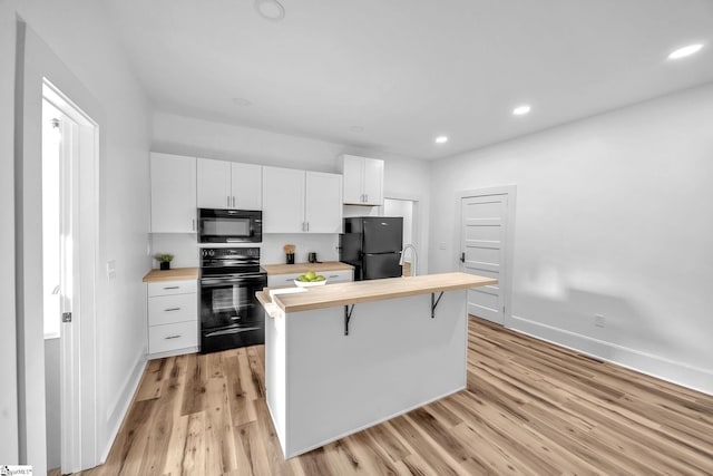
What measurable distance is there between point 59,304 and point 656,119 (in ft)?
16.7

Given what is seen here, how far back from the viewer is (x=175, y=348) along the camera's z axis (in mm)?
2961

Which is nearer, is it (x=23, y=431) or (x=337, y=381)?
(x=23, y=431)

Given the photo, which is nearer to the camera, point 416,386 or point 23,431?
point 23,431

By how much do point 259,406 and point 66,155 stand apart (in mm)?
2097

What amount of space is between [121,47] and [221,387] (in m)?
2.87

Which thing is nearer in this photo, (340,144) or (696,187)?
(696,187)

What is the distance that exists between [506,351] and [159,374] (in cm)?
376

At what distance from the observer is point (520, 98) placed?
9.08ft

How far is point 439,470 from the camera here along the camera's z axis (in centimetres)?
161

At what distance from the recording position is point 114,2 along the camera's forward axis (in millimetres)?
1647

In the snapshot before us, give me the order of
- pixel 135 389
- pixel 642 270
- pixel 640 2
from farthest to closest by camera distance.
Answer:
pixel 642 270
pixel 135 389
pixel 640 2

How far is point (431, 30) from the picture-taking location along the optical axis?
183 cm

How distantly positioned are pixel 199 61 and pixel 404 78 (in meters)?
1.75

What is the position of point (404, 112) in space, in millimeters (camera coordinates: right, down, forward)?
(568, -1475, 3176)

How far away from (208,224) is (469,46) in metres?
3.15

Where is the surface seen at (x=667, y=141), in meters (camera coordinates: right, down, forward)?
(3.05, -0.95, 2.65)

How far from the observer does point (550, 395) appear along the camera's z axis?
94.1 inches

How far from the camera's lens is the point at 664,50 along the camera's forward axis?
1.99 metres

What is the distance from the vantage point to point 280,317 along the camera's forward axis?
5.74ft

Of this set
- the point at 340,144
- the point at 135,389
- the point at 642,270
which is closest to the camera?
the point at 135,389

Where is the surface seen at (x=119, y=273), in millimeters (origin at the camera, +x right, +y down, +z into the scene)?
(-1805, 272, 2066)

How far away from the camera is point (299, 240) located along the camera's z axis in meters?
4.14
